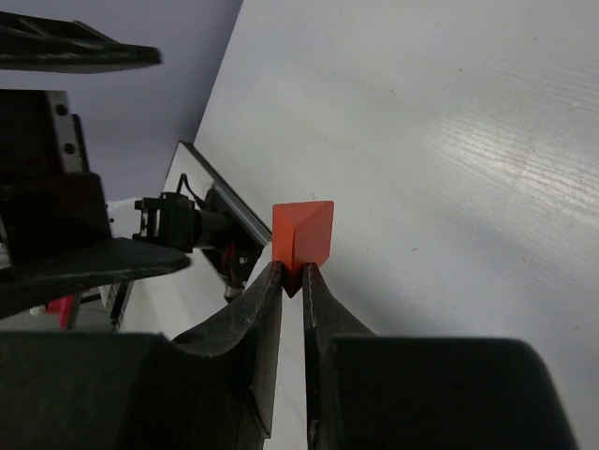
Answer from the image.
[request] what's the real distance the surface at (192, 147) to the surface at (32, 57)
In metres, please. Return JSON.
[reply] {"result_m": 0.668}
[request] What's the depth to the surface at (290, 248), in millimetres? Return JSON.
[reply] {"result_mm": 134}
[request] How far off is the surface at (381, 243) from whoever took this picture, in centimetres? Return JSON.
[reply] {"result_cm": 40.0}
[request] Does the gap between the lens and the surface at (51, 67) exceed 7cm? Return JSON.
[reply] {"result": true}
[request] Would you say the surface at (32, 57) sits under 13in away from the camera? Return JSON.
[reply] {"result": true}
